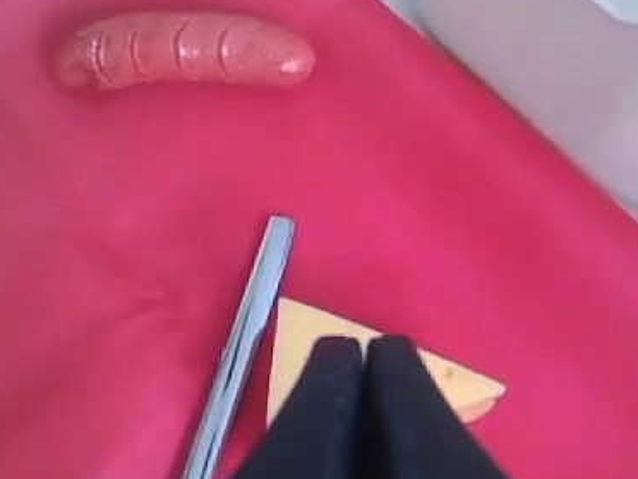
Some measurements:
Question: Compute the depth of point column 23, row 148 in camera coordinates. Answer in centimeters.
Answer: Depth: 30.9 cm.

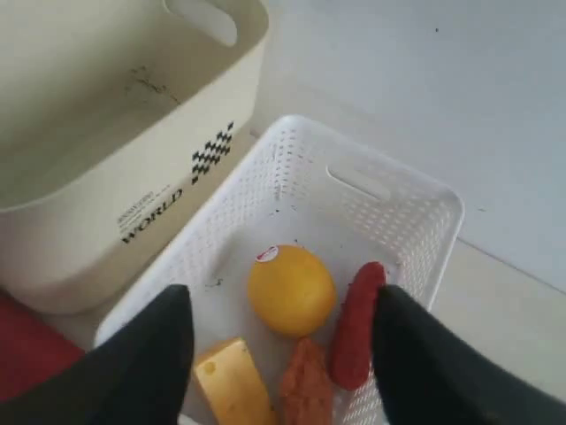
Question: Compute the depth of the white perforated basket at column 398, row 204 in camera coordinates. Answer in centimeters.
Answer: Depth: 32.8 cm.

